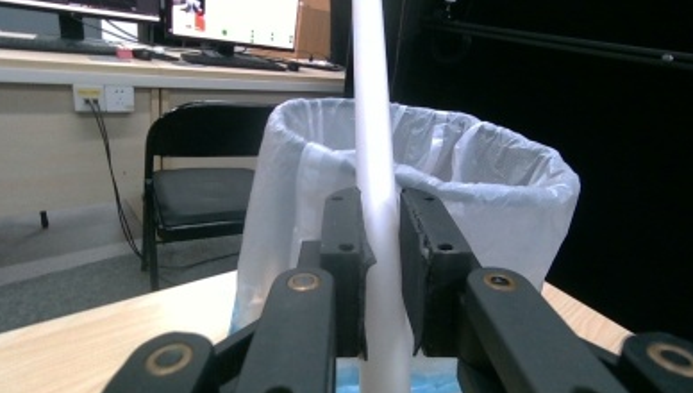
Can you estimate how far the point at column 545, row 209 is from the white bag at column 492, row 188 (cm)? Approximately 4.0 centimetres.
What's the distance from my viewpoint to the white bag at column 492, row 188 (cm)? Roughly 20.8 centimetres from the viewpoint.
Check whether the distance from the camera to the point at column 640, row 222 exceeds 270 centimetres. no
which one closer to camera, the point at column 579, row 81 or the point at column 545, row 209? It's the point at column 545, row 209.
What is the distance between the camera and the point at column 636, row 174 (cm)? I'd say 111.9 centimetres.
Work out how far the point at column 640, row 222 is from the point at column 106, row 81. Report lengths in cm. I get 168.8 centimetres.
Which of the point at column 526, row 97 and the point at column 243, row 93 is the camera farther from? That would be the point at column 243, row 93.
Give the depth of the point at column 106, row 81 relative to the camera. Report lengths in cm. 122.6 centimetres or so.
